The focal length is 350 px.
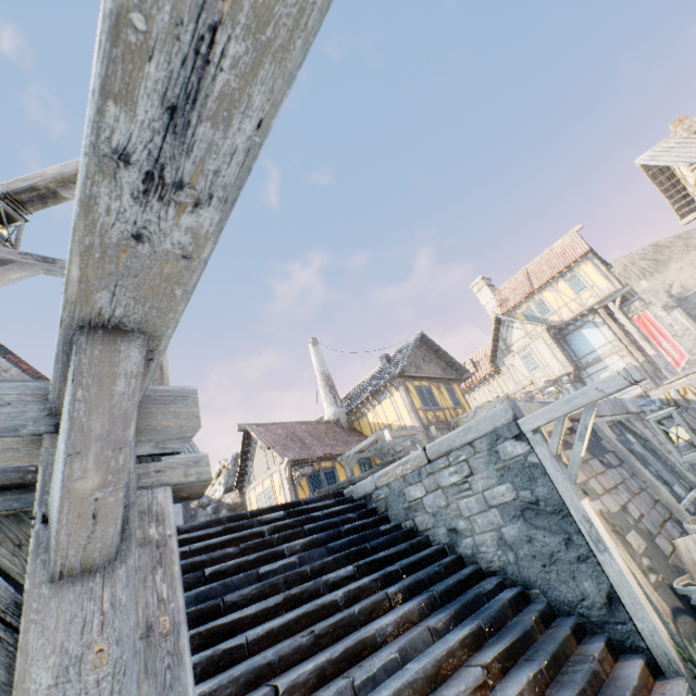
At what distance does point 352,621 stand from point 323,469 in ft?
43.2

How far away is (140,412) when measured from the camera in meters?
1.34

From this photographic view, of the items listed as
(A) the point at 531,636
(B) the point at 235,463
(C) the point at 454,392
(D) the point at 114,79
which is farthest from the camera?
(B) the point at 235,463

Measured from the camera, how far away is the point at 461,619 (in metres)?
4.09

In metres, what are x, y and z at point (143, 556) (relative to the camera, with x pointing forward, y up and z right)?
(1.69, -1.01, -0.99)

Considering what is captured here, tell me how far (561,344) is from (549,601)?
22805 millimetres

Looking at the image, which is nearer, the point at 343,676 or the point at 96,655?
the point at 96,655

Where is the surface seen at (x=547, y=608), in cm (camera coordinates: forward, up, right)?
(430, -322, 247)

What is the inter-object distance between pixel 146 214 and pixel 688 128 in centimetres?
2257

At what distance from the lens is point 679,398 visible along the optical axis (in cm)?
825

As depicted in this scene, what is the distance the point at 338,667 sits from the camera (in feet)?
10.8

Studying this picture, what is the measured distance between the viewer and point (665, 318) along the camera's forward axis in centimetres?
4634

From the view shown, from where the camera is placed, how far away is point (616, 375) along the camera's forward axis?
4.05 metres

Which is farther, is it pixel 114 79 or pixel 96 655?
pixel 96 655

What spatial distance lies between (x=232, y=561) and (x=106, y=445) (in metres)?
4.52

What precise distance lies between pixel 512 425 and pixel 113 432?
5.05 m

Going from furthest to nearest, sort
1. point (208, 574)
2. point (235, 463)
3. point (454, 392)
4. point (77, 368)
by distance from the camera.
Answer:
1. point (235, 463)
2. point (454, 392)
3. point (208, 574)
4. point (77, 368)

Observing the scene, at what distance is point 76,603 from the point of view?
96 centimetres

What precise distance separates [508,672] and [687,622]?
2.37 meters

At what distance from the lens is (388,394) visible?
64.1 ft

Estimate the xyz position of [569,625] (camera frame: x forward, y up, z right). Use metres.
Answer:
(3.99, -3.19, 2.54)

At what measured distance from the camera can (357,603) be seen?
167 inches

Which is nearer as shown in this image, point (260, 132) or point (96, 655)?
point (260, 132)
